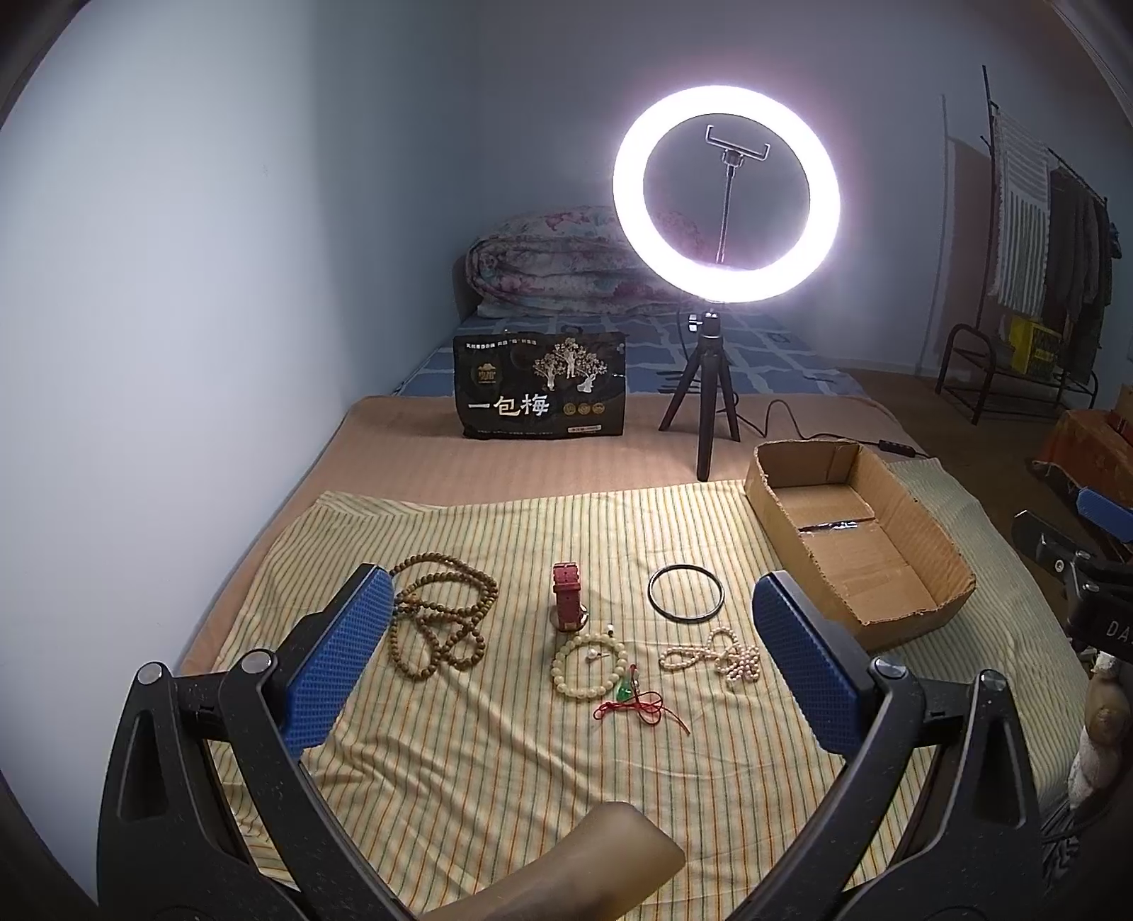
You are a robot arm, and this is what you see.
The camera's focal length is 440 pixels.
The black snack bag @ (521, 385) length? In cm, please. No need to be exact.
23 centimetres, roughly.

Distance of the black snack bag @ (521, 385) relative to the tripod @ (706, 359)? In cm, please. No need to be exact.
I'd say 25 centimetres.

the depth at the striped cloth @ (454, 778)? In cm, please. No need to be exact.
23 centimetres.

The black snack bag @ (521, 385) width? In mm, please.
It measures about 144 millimetres.

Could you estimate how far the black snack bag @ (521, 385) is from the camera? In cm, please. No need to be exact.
59 centimetres, roughly.

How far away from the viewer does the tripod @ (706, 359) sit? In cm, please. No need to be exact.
The tripod @ (706, 359) sits about 51 centimetres away.

